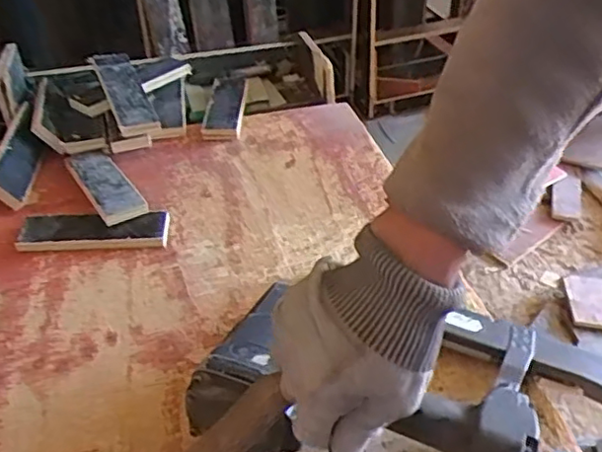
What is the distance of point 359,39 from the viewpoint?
2.056 metres

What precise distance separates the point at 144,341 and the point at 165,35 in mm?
852

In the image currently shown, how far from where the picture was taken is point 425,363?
367mm

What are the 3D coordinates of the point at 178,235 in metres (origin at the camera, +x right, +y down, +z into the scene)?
(-0.139, 0.011, 0.721)

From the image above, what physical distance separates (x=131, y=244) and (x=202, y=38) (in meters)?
0.821

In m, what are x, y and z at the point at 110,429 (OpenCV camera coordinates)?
(-0.161, 0.172, 0.537)

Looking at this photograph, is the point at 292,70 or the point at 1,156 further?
the point at 292,70

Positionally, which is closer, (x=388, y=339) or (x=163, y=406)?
(x=388, y=339)

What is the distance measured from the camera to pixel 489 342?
0.579 m

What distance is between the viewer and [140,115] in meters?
0.814

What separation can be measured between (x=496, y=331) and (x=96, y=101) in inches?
23.31

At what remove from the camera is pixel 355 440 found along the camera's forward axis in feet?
1.299

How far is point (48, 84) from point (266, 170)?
1.184 feet

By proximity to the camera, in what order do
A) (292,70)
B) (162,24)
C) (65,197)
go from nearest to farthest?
1. (65,197)
2. (292,70)
3. (162,24)

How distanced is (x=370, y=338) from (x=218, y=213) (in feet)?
1.384

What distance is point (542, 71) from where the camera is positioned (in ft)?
1.106

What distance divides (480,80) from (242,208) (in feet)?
1.465

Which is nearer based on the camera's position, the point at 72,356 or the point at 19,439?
the point at 19,439

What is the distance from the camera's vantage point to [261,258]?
2.269ft

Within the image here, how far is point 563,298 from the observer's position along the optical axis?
148.8 cm

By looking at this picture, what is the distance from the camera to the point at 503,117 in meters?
0.344

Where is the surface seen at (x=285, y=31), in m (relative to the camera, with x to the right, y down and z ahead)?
(-0.053, -0.672, 2.192)

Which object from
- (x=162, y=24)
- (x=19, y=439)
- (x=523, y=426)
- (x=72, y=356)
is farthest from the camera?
(x=162, y=24)
